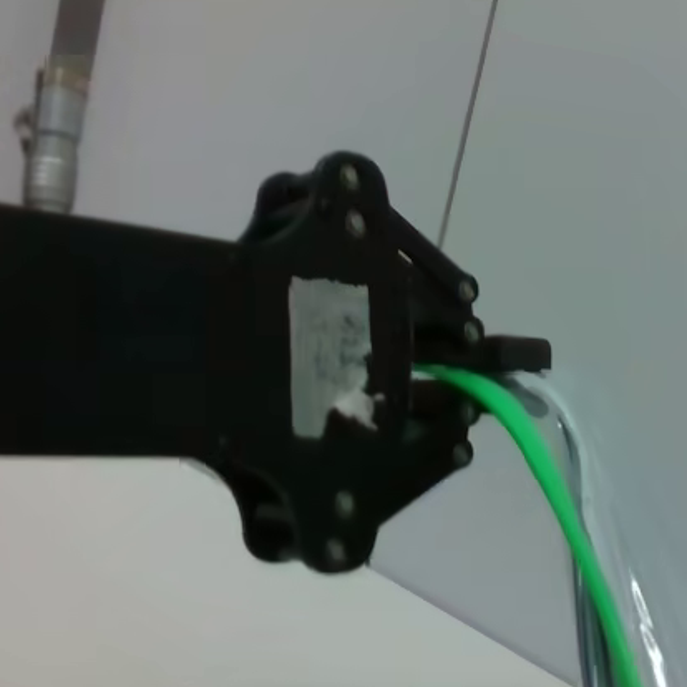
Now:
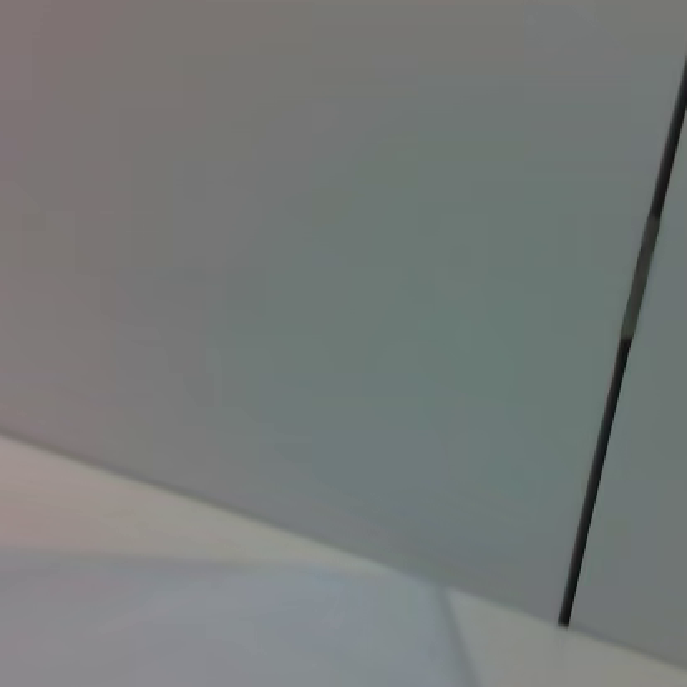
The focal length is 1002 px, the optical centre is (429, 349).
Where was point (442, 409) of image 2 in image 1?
out of view
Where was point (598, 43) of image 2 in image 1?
out of view
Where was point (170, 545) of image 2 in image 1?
out of view
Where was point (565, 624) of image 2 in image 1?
out of view
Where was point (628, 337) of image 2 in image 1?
out of view
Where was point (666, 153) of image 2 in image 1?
out of view
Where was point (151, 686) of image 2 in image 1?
out of view
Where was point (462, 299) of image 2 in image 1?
out of view
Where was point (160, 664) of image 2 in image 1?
out of view
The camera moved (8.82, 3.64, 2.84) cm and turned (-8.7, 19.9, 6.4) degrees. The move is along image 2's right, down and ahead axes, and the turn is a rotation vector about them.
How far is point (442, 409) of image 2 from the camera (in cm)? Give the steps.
Same point in image 1: out of view, so can't triangulate
Depth ≈ 39.5 cm
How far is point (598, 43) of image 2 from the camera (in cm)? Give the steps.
Same point in image 1: out of view, so can't triangulate
Depth ≈ 35.4 cm
